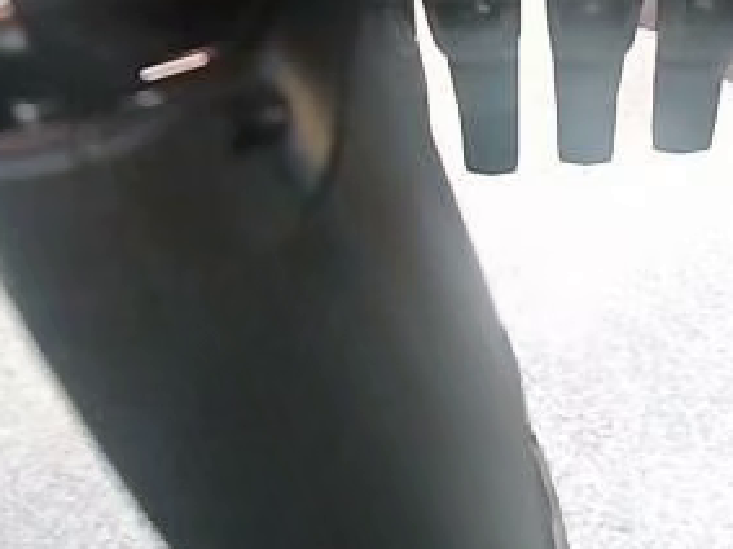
I need the actual distance from the spot at (273,231) to the spot at (622,524), not the on-screen one. I need it in cm.
Answer: 44.8 cm.
I need the actual distance from the spot at (379,104) to the spot at (218,260), not the on-screen one. I need it in cm.
Answer: 1.8 cm.
I need the actual distance from the spot at (216,71) to the spot at (384,262), not the on-screen one. I need it in cm.
Answer: 2.2 cm.
What is the distance between the camera and the spot at (218,260)? I need it in cm.
Answer: 6.5 cm.
Could you estimate how far the spot at (384,262) is from the camera? I need it in cm.
Answer: 7.1 cm.
Which one is deeper in the image, the spot at (622,524) or the spot at (273,231)?
Answer: The spot at (622,524).
